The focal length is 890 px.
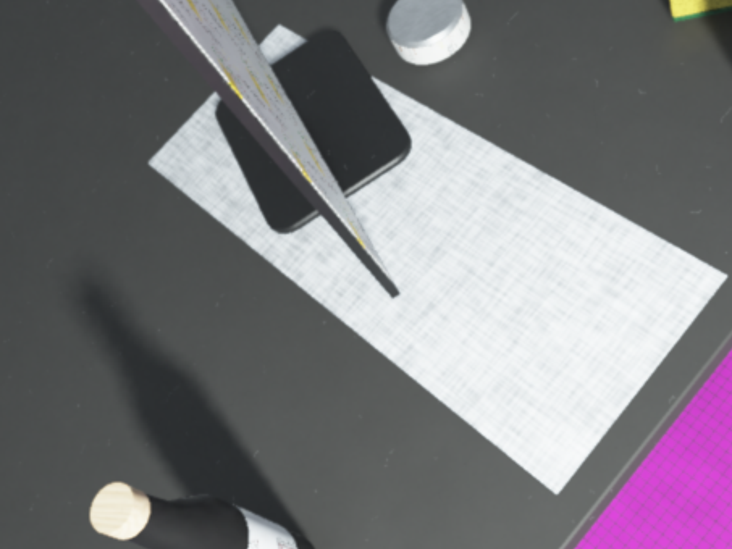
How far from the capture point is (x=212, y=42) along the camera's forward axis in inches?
21.51

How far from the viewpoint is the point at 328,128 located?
3.045 ft

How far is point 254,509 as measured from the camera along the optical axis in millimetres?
778

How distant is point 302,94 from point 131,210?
23.0 cm

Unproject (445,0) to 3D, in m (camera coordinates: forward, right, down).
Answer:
(0.913, 0.082, -0.284)

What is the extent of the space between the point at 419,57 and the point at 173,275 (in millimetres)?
339

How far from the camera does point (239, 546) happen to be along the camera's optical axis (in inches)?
24.63

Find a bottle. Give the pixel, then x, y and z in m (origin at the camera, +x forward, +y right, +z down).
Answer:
[212,544], at (0.606, -0.101, 0.179)

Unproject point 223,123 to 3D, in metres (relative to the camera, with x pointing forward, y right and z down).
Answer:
(0.991, -0.157, -0.167)

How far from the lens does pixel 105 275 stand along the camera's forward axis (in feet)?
3.18

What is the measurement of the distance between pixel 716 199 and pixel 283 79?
1.590 ft

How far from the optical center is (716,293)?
70.2 cm

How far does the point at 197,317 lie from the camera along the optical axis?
89.6 centimetres

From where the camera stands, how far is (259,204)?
91.8 cm

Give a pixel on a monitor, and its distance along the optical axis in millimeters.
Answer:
(306, 71), 979 millimeters
